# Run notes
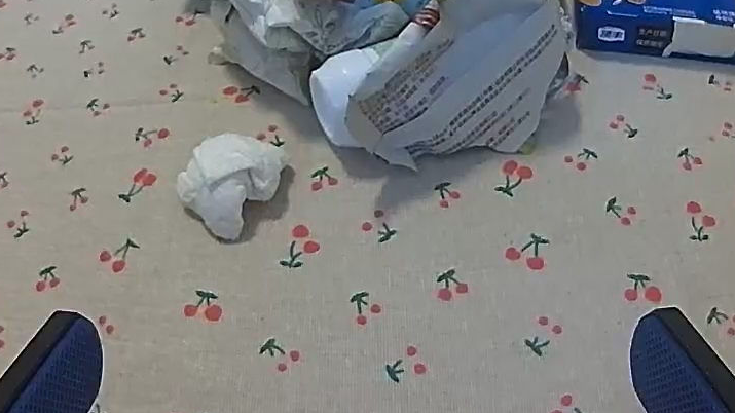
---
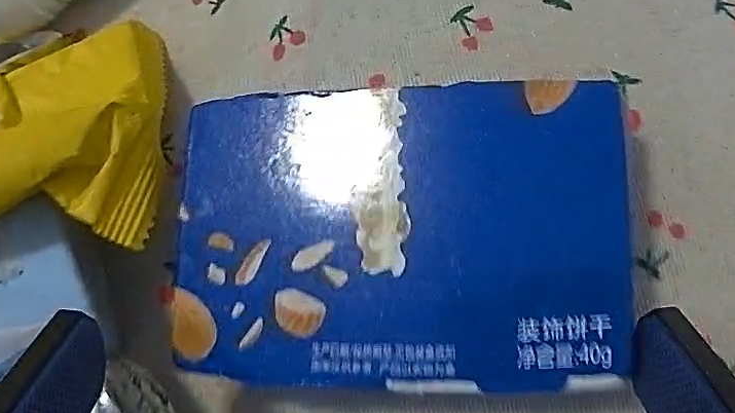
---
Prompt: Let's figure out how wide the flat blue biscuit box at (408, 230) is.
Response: 0.058 meters

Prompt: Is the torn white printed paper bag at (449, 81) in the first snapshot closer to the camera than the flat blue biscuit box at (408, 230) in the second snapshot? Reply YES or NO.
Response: NO

